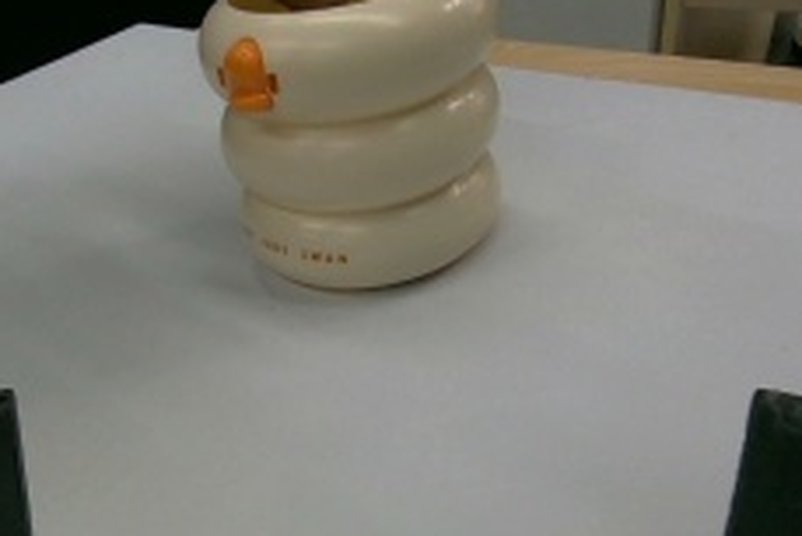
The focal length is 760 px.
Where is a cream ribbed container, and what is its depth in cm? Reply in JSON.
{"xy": [355, 89], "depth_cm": 23.2}
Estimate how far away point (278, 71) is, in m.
0.230
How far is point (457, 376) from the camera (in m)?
0.241
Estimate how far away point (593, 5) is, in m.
1.383
